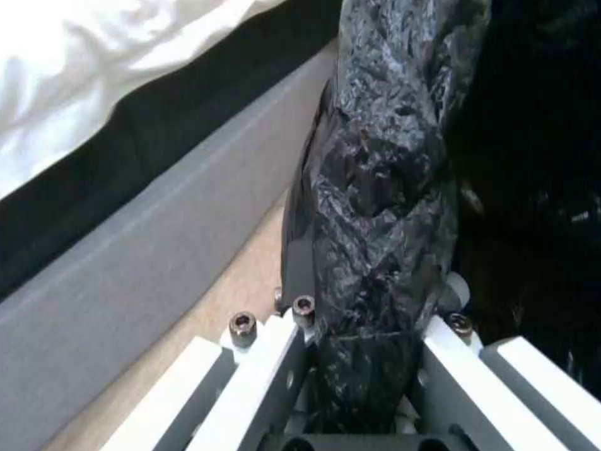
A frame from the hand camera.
The real-world distance between the spot at (x=60, y=241) and the spot at (x=198, y=129) is approximately 0.225 m.
The real-world distance between the spot at (x=135, y=98) and the spot at (x=86, y=320) is approximately 0.235 m.
The real-world distance between the spot at (x=99, y=171) and the spot at (x=2, y=171) is approximately 0.106 m.
From the lens, the spot at (x=135, y=98) is about 0.406 m away.
